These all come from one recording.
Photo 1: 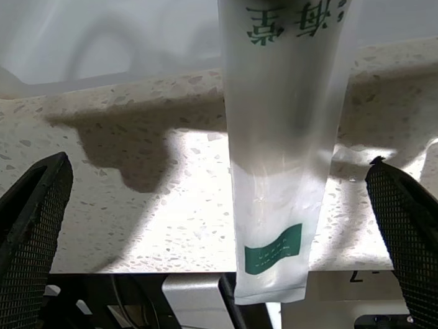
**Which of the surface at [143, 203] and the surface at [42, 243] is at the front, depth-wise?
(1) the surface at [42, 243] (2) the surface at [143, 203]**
(1) the surface at [42, 243]

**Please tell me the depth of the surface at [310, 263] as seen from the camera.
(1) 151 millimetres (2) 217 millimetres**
(2) 217 millimetres

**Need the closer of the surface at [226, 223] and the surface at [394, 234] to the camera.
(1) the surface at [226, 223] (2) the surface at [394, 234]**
(2) the surface at [394, 234]

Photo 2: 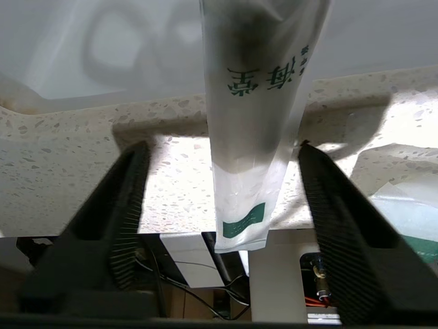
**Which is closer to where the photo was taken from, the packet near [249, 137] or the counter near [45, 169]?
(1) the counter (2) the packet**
(2) the packet

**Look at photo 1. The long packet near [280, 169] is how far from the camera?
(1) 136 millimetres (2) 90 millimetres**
(1) 136 millimetres

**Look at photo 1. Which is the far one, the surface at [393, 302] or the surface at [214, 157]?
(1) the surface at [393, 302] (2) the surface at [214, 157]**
(1) the surface at [393, 302]

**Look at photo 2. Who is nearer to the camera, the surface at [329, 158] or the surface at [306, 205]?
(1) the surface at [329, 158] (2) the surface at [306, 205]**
(1) the surface at [329, 158]

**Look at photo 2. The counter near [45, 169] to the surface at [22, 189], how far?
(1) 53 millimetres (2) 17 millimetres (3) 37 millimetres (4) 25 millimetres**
(3) 37 millimetres

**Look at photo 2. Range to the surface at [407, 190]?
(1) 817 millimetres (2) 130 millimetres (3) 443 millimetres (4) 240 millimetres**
(2) 130 millimetres

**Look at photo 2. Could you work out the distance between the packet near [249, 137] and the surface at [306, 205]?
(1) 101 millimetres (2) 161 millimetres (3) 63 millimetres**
(1) 101 millimetres

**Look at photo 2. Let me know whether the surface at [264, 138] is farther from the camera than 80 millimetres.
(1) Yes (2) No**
(1) Yes

